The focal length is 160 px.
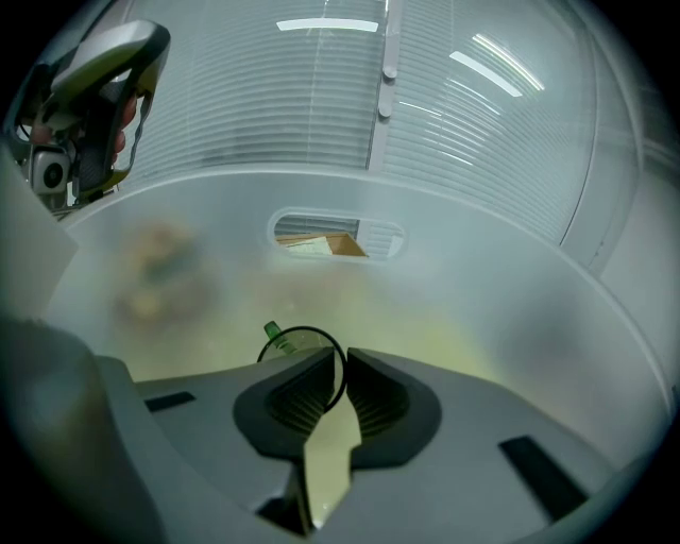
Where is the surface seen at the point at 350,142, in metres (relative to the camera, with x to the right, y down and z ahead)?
(0.021, -0.305, 0.326)

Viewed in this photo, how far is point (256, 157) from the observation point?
13.40 inches

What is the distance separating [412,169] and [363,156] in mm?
132

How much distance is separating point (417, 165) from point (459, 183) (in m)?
0.143

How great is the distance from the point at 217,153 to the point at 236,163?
71mm

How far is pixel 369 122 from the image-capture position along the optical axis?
0.296m

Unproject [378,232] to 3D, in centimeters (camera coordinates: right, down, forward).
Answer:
(11.3, -11.4, 47.1)

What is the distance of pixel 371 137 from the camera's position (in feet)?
1.009

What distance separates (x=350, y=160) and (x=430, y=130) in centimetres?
22.3

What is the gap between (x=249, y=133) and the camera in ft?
0.984

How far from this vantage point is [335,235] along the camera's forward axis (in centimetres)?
39.0

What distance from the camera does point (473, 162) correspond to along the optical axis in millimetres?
321

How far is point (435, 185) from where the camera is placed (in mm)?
378

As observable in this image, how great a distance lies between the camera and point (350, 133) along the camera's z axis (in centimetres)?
31.2

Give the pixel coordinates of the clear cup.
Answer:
[298,345]
